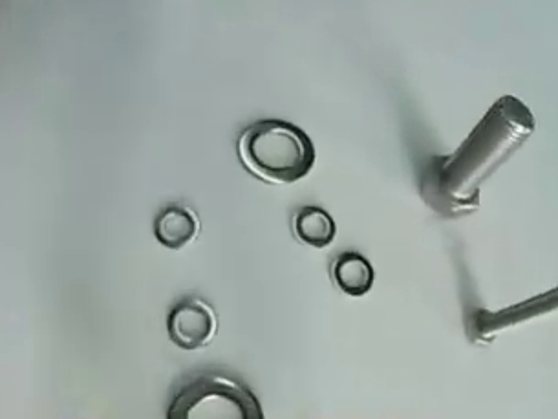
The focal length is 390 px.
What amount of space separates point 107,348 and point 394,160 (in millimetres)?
156

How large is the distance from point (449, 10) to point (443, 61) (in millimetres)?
87

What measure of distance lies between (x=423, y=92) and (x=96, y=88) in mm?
186

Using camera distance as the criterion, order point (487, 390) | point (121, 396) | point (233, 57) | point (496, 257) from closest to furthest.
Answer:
point (121, 396)
point (487, 390)
point (496, 257)
point (233, 57)

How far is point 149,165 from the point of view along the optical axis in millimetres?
166

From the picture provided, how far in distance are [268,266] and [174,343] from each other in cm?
4.7

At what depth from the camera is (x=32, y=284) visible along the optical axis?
0.134 metres

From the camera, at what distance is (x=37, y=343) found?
0.124m

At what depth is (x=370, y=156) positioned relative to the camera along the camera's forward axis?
0.187 metres

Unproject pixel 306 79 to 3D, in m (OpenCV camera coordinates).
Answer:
(0.017, -0.070, 0.205)

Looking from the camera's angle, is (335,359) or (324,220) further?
(324,220)

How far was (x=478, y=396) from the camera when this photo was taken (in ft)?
0.466

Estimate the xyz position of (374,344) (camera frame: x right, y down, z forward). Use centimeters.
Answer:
(4.0, 5.2, 14.6)

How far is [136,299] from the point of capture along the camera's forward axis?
0.456ft

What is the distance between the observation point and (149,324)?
135mm

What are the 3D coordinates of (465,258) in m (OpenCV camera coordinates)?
(0.090, 0.020, 0.170)

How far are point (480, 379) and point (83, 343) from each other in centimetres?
16.9

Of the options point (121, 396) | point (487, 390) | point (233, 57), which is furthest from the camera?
point (233, 57)

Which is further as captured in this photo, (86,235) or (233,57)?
(233,57)

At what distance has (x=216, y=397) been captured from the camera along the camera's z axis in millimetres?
127

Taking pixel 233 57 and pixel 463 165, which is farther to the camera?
pixel 233 57

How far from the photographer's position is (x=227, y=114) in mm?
186

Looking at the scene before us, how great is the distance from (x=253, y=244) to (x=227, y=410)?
0.066 m
